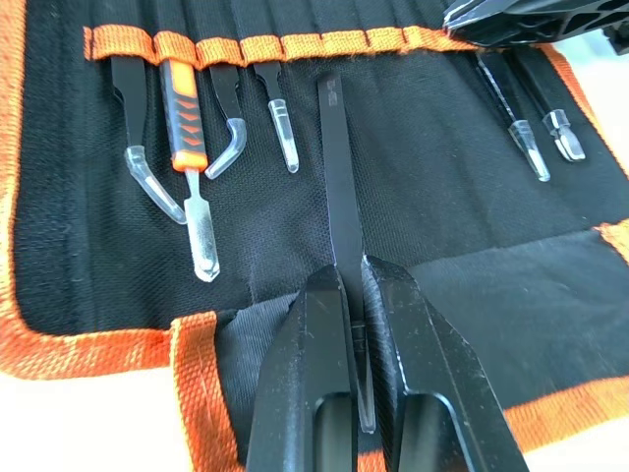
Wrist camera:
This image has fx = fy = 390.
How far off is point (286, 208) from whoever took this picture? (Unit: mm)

around 117 millimetres

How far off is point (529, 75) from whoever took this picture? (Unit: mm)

around 156 millimetres

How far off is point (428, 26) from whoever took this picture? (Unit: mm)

around 155 millimetres

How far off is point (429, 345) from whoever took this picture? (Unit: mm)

around 64 millimetres

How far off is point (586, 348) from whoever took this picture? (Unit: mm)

around 117 millimetres

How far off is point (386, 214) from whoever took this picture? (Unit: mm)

around 122 millimetres

